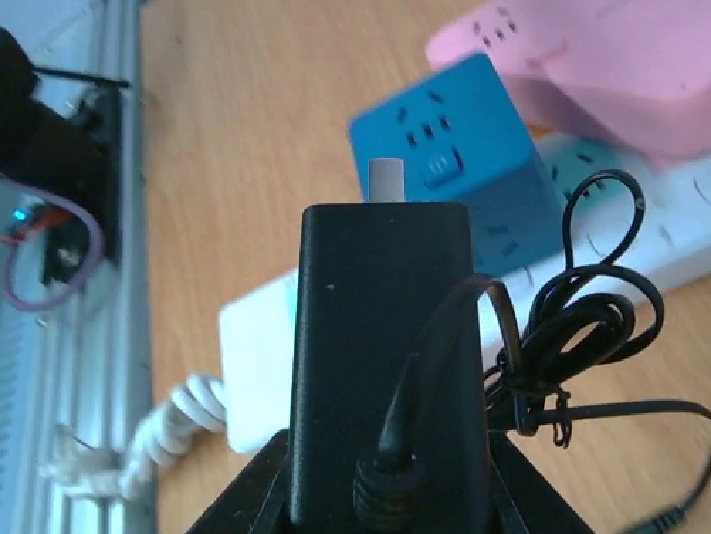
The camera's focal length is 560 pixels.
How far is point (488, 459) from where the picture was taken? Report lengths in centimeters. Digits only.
6.9
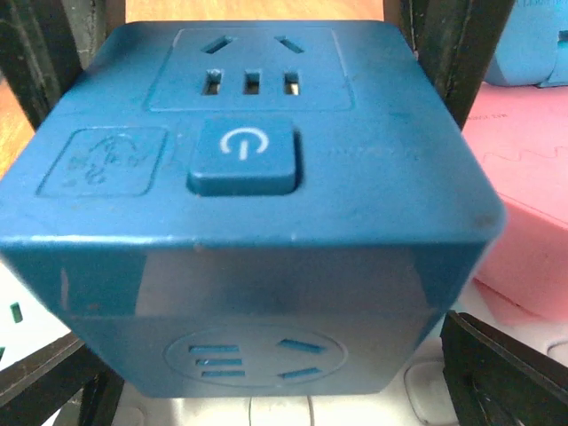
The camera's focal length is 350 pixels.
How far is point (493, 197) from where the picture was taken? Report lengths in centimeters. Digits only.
3.8
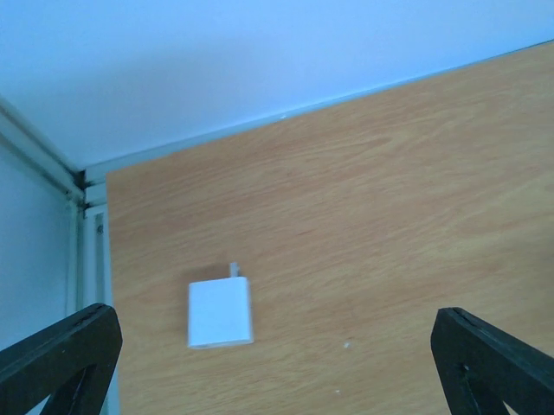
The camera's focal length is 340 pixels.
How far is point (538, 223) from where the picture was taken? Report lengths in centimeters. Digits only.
30.6
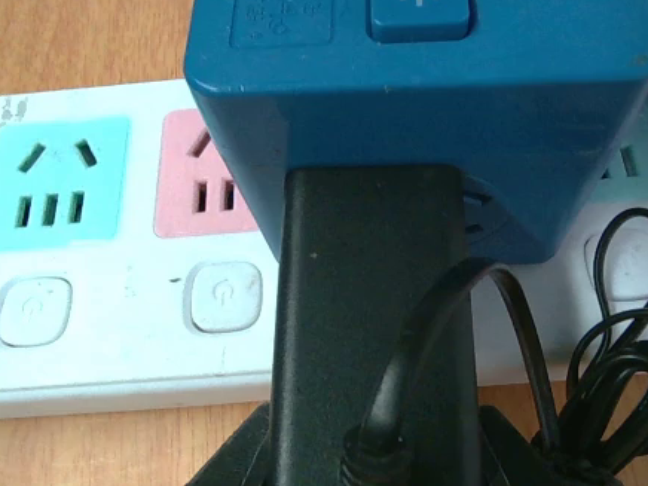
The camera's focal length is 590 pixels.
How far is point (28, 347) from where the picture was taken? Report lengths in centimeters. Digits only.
12.7
